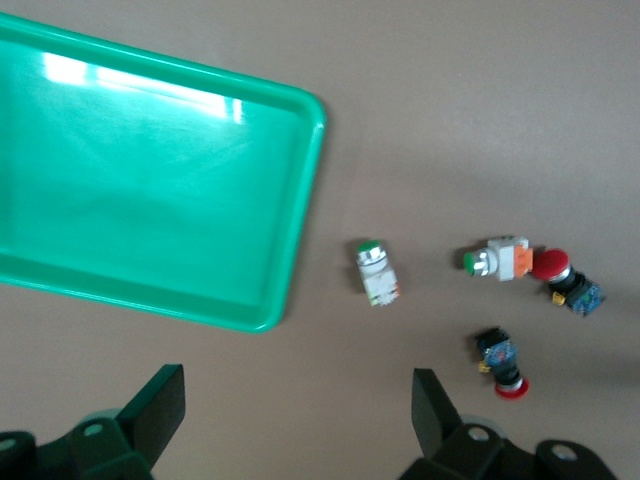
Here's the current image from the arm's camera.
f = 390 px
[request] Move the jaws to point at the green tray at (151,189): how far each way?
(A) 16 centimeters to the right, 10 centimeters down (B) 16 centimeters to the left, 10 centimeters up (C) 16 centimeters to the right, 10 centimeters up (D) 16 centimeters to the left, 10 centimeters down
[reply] B
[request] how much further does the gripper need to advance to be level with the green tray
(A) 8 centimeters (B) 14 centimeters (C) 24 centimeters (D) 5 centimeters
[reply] C
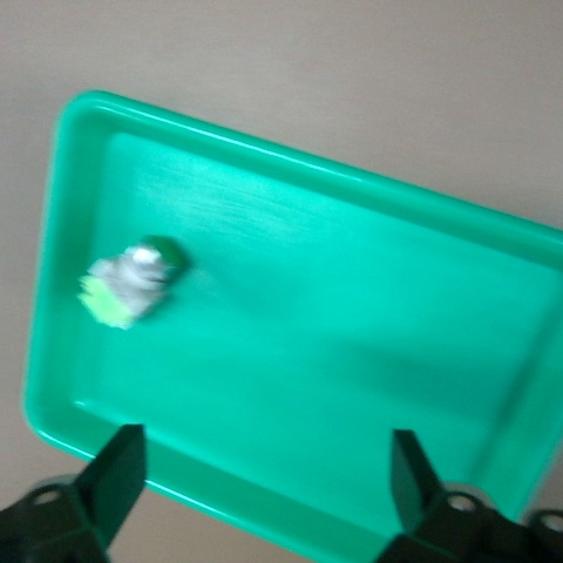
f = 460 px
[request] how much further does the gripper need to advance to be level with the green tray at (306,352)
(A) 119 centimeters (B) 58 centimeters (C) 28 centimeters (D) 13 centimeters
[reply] D
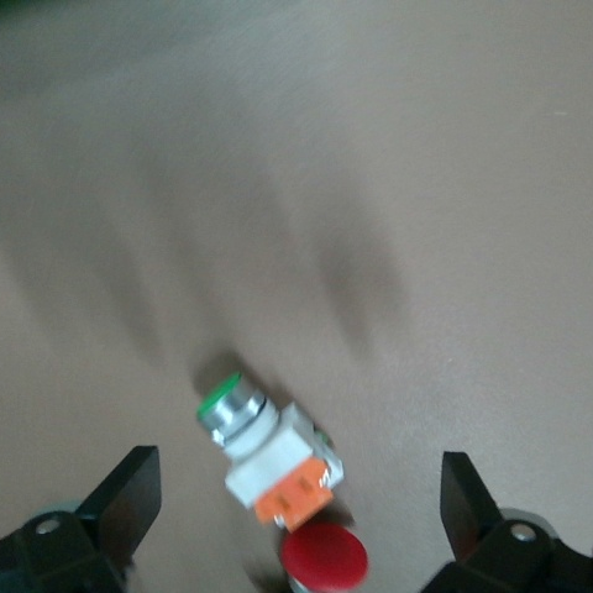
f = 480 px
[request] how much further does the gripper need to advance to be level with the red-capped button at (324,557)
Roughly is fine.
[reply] 4 centimeters
